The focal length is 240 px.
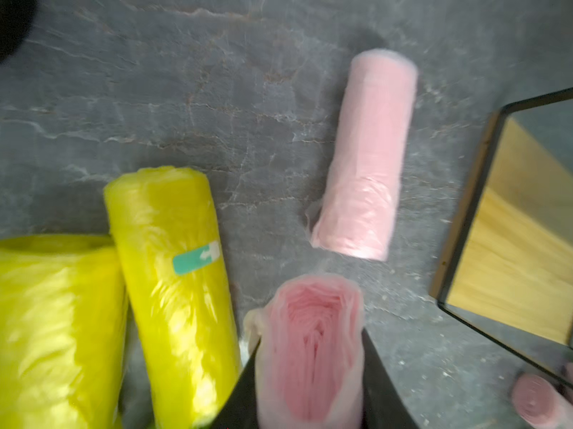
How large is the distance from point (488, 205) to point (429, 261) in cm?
8.7

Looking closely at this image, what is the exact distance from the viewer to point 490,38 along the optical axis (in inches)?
8.87

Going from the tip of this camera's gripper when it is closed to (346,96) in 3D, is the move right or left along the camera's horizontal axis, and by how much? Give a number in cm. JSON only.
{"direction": "right", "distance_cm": 3.5}

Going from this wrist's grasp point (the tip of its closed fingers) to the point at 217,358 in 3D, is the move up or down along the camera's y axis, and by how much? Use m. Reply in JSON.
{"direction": "down", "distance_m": 0.030}

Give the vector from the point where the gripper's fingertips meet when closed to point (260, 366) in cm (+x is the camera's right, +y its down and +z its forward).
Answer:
(-1.9, -0.2, -1.6)

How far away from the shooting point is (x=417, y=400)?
0.840 feet

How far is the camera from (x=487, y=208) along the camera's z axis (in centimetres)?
23.7

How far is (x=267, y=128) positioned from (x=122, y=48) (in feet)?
0.311

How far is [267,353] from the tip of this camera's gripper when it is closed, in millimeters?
22

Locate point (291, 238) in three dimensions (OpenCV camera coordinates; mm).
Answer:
(5, 18, 195)

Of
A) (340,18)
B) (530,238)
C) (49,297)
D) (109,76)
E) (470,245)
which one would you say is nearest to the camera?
(49,297)

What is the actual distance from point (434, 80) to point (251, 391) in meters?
0.268

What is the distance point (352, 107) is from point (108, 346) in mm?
199

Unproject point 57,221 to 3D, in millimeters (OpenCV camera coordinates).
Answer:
(-134, 4, 157)

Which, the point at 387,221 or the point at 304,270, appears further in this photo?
the point at 304,270

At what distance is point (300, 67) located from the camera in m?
0.180

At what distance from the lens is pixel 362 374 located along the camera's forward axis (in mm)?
72

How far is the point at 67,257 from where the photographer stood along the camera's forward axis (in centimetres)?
12.3

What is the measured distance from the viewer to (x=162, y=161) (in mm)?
166

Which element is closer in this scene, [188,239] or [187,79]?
[188,239]

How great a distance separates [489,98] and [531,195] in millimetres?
125

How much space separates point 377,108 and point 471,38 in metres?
0.170

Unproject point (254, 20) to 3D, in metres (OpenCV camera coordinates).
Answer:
(-0.022, -0.128, 0.169)

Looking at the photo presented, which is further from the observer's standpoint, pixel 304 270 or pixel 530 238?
pixel 530 238

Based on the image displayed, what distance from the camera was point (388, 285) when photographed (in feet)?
0.745

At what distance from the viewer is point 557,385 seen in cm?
33.7

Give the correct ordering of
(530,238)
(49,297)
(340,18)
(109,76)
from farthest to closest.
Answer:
(530,238) > (340,18) > (109,76) > (49,297)
